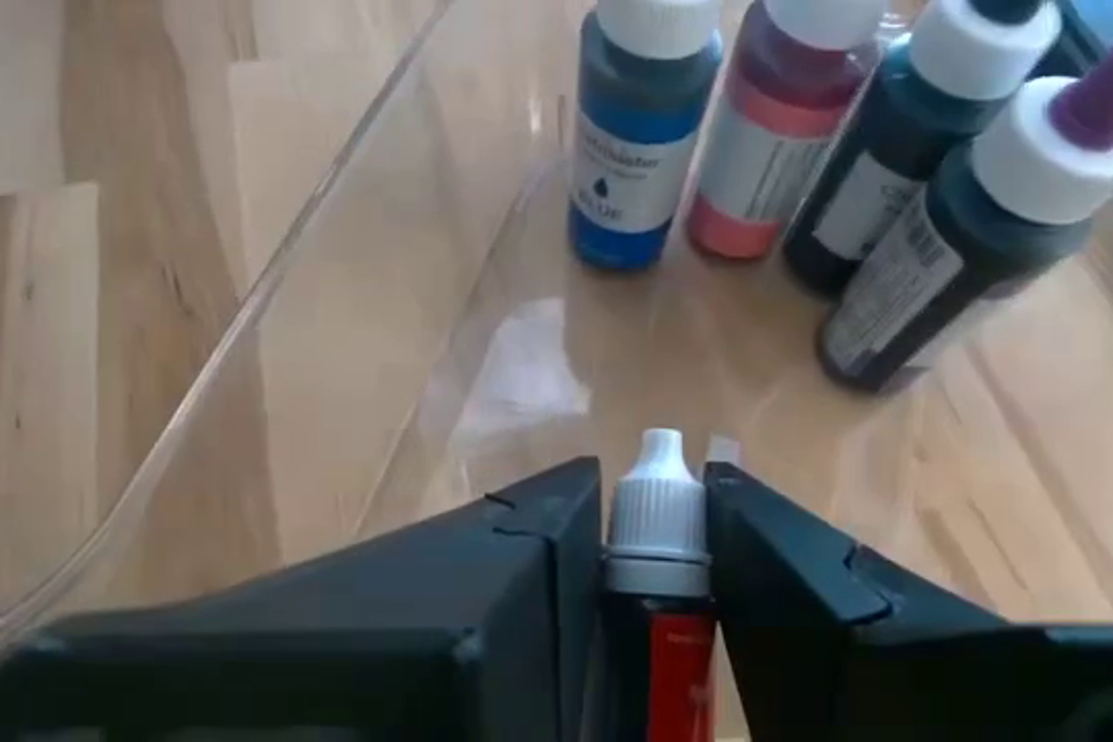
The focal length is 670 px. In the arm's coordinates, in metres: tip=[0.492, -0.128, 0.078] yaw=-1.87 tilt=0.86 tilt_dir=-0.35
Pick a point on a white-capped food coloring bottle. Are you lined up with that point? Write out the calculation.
White-capped food coloring bottle: at (656, 518)
Where the gripper would land if it went straight down: (660, 487)
Gap right in the image ≈ -0.003 m
Gap up in the image ≈ -0.009 m
Image right, in the arm's axes = (cos(yaw), sin(yaw)) = (cos(-1.87), sin(-1.87)) = (-0.295, -0.956)
Image up, in the arm's axes = (-sin(yaw), cos(yaw)) = (0.956, -0.295)
Move = gap right · image right + gap up · image up = -0.003 · (-0.295, -0.956) + (-0.009) · (0.956, -0.295) = (-0.008, 0.006) m
Target = tip + move = (0.492, -0.128) + (-0.008, 0.006) = (0.484, -0.122) m
Distance to move = √((-0.008)² + 0.006²) = 0.010 m
Lined up (within 0.02 m)? 0.010 < 0.02, so yes
